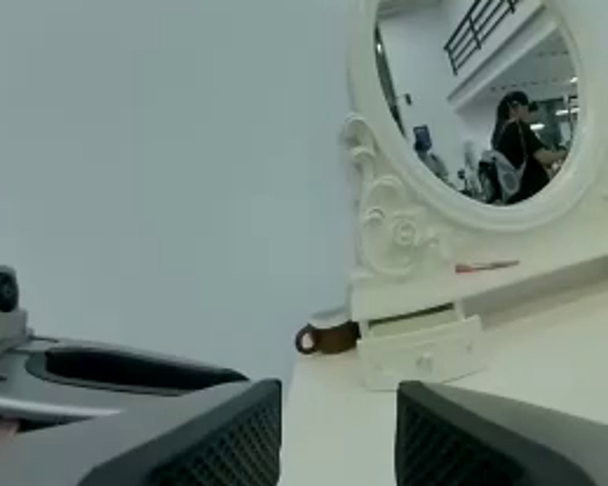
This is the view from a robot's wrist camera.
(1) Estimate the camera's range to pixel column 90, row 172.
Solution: 64.6 cm.
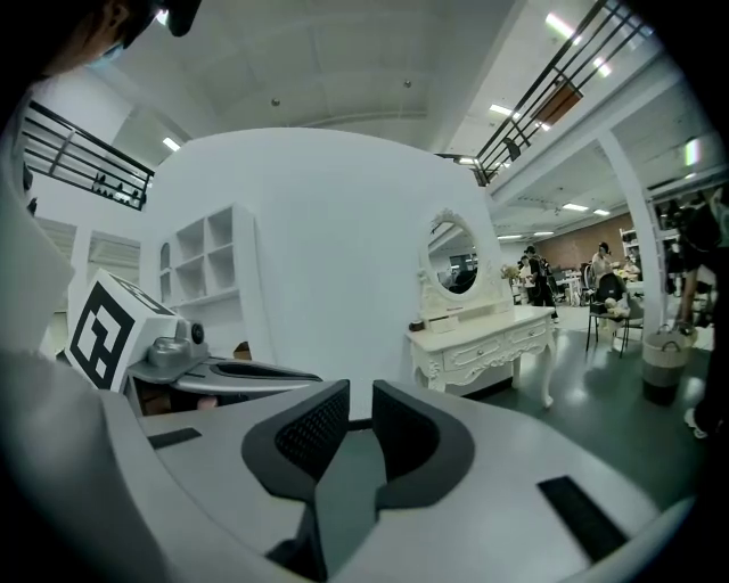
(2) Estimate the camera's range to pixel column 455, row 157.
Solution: 278.5 cm.
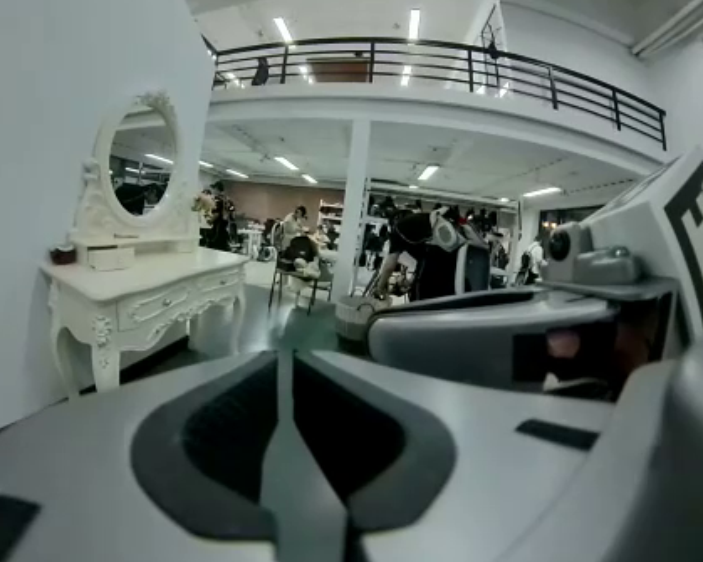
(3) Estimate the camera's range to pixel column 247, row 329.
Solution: 224.2 cm.
